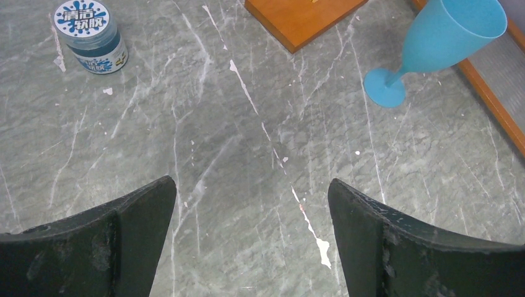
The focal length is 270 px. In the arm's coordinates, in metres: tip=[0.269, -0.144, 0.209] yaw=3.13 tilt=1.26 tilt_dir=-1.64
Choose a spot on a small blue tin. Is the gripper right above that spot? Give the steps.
Small blue tin: at (84, 20)
Where the gripper would land: (228, 220)
Gap right in the image ≈ -0.187 m
Gap up in the image ≈ 0.216 m
Image right, in the arm's axes = (cos(yaw), sin(yaw)) = (cos(3.13), sin(3.13)) = (-1.000, 0.012)
Image up, in the arm's axes = (-sin(yaw), cos(yaw)) = (-0.012, -1.000)
Move = gap right * image right + gap up * image up = -0.187 * (-1.000, 0.012) + 0.216 * (-0.012, -1.000) = (0.184, -0.218) m
Goal = tip + move = (0.269, -0.144) + (0.184, -0.218) = (0.453, -0.362) m
Length of the move = sqrt(0.184^2 + (-0.218)^2) = 0.285 m
Lined up (within 0.02 m)? 0.285 >= 0.02, so no
